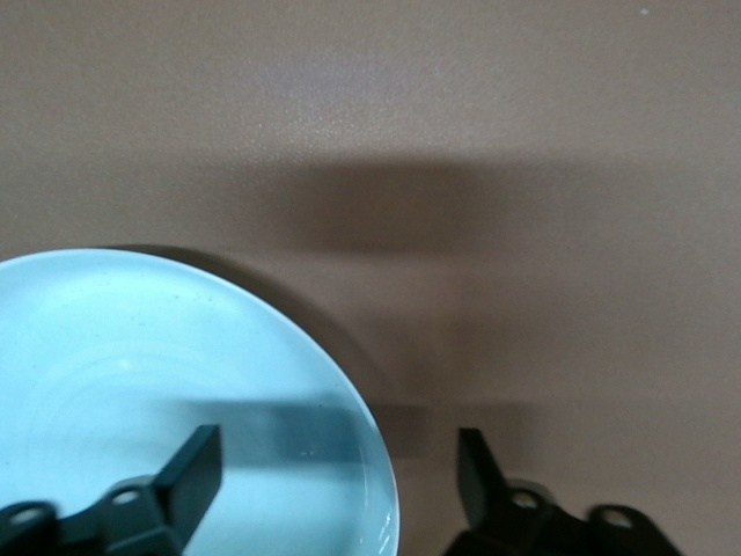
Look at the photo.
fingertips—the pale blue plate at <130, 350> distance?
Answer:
8.2 cm.
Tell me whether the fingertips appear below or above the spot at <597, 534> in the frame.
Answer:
Above.
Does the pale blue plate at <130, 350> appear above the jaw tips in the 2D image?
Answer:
Yes.
